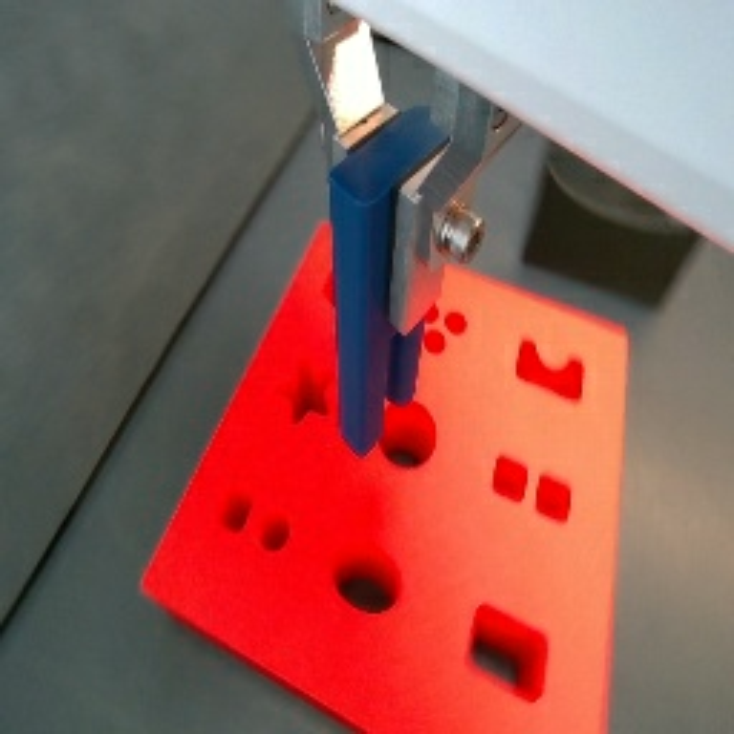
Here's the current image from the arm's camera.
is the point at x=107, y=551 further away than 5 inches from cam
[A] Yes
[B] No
A
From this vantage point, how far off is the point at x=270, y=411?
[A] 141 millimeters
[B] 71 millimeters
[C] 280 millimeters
C
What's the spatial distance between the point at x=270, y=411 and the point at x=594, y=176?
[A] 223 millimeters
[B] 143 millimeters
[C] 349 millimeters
C
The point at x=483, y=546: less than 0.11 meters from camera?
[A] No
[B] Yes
A
